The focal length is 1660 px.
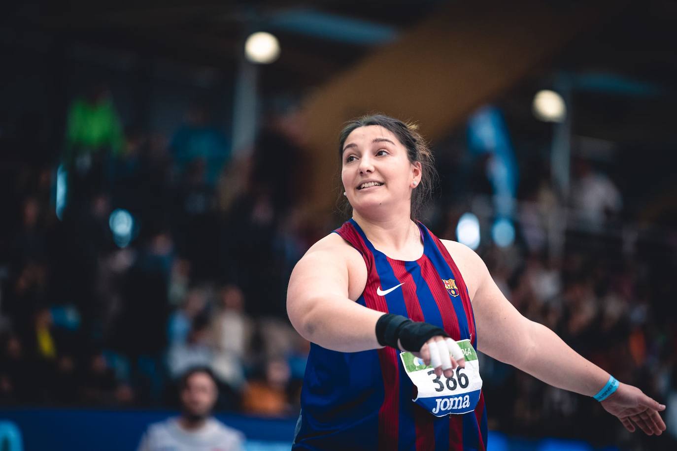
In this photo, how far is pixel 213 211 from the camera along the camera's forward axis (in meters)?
18.2

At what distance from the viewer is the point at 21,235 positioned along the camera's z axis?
1471 centimetres

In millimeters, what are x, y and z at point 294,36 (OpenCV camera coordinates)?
(-800, -3436, 30078)

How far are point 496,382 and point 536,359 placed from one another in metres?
11.8

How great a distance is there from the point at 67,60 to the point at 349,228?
1007 inches

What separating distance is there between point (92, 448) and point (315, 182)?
897 centimetres

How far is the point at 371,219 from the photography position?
5574mm

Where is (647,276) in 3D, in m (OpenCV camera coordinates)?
(4.74, 0.78, 25.44)

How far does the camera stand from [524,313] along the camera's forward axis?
1862 centimetres

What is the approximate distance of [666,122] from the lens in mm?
37375

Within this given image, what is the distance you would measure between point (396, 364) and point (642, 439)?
12.7 metres

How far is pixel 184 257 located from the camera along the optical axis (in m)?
18.2

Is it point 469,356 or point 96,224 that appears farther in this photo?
point 96,224

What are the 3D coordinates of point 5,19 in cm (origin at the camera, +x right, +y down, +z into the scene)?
(-500, -308, 2486)

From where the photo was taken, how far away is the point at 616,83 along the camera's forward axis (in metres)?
34.6

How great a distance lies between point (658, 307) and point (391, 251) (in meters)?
18.1

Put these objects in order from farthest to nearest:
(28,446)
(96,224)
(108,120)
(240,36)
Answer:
(240,36)
(108,120)
(96,224)
(28,446)

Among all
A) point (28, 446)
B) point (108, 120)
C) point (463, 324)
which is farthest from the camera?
point (108, 120)

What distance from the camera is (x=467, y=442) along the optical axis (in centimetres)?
528

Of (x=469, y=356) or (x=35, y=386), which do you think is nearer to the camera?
(x=469, y=356)

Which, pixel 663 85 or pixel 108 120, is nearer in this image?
pixel 108 120

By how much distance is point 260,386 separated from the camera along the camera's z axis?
16.4 m

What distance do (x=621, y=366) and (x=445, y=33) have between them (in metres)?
4.70
